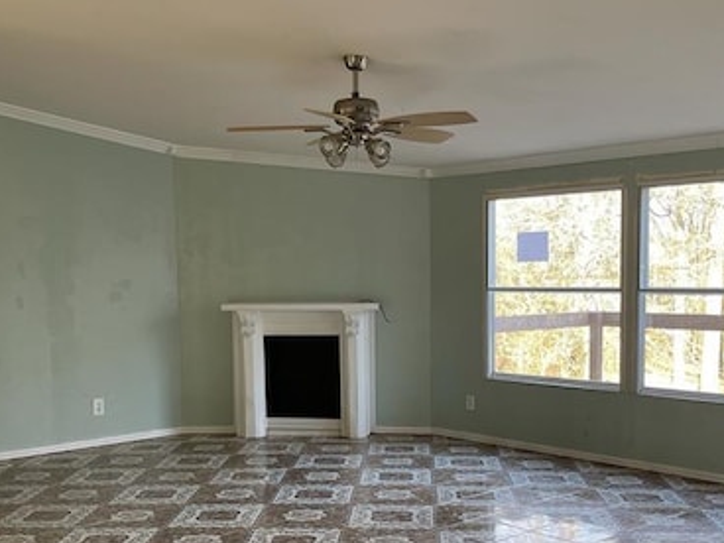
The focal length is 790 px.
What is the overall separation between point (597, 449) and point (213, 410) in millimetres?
3145

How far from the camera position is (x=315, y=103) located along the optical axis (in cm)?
490

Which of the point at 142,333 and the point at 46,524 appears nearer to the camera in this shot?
the point at 46,524

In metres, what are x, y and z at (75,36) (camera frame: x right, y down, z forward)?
(-1.39, -1.14, 3.84)

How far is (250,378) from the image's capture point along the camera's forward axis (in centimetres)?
656

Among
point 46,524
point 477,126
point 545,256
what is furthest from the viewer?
point 545,256

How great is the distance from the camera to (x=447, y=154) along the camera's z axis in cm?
622

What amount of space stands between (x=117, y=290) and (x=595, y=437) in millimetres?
3897

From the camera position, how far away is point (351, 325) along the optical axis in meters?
6.58

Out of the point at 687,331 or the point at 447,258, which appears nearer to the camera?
the point at 687,331

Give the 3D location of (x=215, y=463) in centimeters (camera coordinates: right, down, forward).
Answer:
(-107, 140, 569)

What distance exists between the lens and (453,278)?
676 cm

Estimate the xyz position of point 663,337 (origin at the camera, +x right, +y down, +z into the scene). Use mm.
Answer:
(2157, 475, 5699)

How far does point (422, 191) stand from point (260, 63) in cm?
301

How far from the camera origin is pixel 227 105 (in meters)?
5.04

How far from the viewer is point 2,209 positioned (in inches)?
225

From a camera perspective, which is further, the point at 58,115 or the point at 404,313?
the point at 404,313

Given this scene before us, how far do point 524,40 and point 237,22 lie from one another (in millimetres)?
1266

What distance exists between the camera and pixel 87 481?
5185 mm

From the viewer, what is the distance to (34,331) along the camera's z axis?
5841 millimetres

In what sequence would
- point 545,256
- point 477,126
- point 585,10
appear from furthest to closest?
point 545,256 > point 477,126 > point 585,10

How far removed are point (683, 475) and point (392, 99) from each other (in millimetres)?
3286

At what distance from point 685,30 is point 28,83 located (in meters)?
3.78
